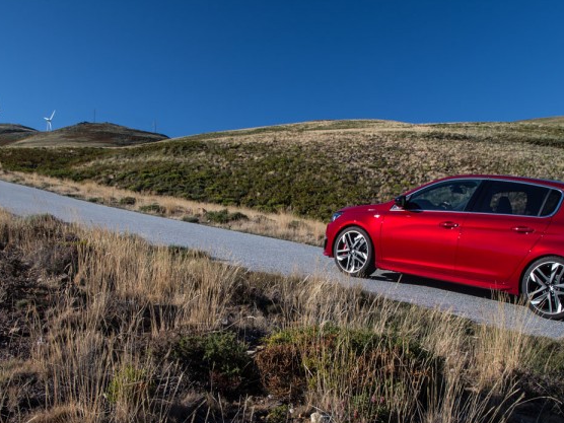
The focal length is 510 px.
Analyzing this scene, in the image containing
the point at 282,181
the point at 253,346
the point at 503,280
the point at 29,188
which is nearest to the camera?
the point at 253,346

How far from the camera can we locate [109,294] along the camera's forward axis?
5.27 m

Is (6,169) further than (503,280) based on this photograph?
Yes

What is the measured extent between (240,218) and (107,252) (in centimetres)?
1052

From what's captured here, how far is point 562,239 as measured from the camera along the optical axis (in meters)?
6.40

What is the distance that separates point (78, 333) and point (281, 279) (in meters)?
3.34

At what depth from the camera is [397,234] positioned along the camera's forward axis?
7.90 metres

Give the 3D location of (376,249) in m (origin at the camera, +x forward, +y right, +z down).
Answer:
(8.19, 1.53, 0.62)

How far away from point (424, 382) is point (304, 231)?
10.8 meters

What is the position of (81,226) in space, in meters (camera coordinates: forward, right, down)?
(9.42, -3.69, 0.30)

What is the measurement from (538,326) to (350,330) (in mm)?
2900

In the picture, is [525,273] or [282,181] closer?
[525,273]

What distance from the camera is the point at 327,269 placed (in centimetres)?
851

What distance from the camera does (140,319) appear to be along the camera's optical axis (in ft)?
15.3

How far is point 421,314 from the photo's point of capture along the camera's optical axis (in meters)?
5.66

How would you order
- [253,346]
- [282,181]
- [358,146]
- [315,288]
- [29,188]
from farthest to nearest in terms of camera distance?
[358,146] > [282,181] > [29,188] > [315,288] > [253,346]

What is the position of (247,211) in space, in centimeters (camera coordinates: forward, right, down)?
(2214, -151, 4)

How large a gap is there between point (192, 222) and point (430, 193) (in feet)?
30.6

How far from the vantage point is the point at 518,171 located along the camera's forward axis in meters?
40.2

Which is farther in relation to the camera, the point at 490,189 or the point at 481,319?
the point at 490,189

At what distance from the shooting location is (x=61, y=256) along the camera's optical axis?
21.7 feet

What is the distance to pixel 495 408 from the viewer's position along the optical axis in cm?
328

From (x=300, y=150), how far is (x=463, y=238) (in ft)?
137
